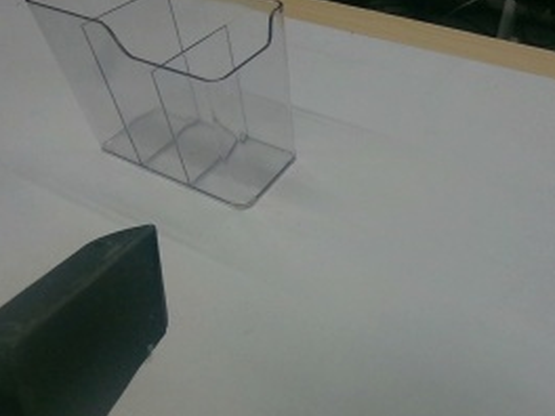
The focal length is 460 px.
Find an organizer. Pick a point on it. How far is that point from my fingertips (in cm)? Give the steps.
Where the fingertips would meet: pixel (377, 246), depth ≈ 11.2 cm
Organizer: pixel (167, 43), depth ≈ 27.7 cm
Forward = object depth - fingertip depth = 27.7 - 11.2 = 16.5 cm
Right of the fingertips ≈ -11.5 cm
Down from the fingertips ≈ -11.2 cm
Distance = √(forward² + right² + down²) = √(16.5² + (-11.5)² + (-11.2)²) = 23.0 cm
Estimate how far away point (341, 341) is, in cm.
21.4
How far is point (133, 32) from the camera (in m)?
0.258
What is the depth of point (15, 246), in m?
0.251
